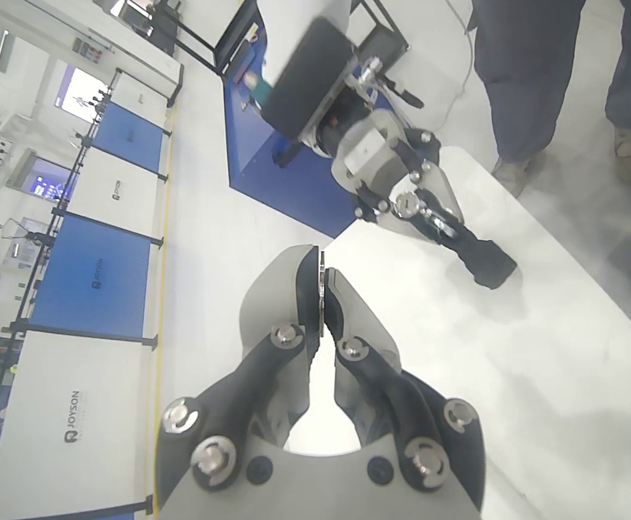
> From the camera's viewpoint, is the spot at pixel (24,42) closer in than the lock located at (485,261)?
no
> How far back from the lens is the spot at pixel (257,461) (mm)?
60 mm
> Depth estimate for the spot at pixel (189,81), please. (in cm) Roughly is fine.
567 cm
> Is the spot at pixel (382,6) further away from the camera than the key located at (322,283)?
yes
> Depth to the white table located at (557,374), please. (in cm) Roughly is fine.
32 cm
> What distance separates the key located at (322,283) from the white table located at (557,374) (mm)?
374 mm
